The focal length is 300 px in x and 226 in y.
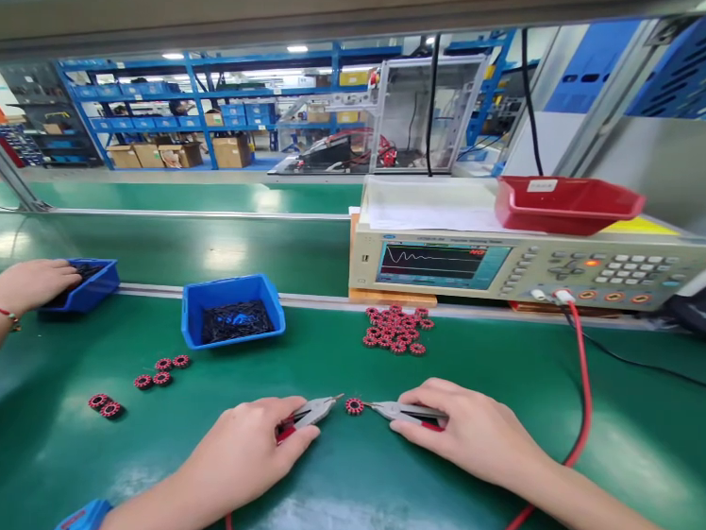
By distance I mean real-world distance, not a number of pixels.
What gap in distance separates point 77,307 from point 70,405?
0.18 meters

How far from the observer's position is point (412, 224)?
0.42 metres

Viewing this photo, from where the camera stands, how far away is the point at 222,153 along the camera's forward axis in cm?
403.8

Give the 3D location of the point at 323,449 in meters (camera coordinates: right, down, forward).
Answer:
(-0.028, 0.230, 0.270)

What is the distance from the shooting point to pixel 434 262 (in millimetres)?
438

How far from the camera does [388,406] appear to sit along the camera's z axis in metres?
0.30

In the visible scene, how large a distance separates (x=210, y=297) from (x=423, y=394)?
31.1cm

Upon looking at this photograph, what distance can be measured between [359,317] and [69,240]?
1.14 m

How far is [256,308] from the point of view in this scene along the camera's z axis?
0.43 metres

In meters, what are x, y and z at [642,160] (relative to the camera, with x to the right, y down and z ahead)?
(0.501, -0.245, 0.639)

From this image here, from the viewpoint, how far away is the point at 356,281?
1.512ft

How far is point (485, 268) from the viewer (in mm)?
437

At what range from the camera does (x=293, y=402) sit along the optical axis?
257 millimetres

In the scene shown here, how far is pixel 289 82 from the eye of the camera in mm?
5668

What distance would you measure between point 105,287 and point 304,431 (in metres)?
0.44

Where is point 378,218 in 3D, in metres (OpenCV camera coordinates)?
(0.033, -0.086, 0.435)

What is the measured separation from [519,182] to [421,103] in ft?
4.55

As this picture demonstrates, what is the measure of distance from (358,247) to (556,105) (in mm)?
862
